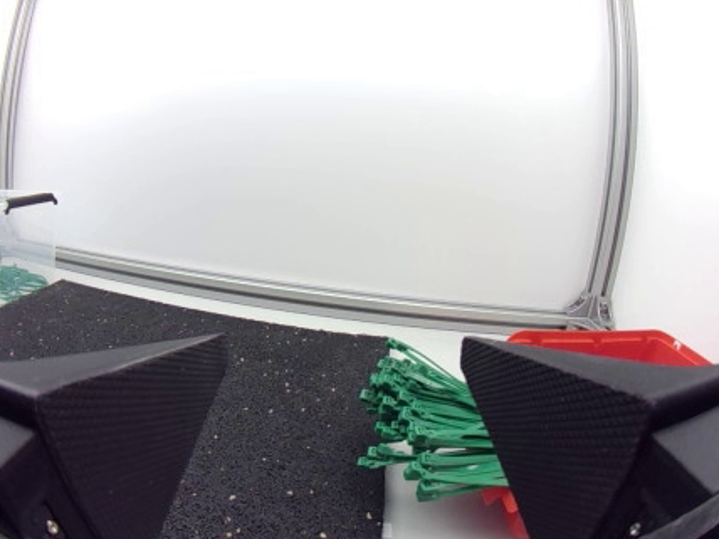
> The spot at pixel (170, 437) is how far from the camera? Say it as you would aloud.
Seven centimetres
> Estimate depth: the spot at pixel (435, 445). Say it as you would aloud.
Twenty-two centimetres
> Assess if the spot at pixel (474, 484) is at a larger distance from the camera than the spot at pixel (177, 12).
No
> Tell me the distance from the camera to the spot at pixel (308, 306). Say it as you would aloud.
Sixty-two centimetres
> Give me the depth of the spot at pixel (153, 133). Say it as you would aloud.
Sixty centimetres
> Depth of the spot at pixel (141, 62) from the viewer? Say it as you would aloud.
Fifty-seven centimetres
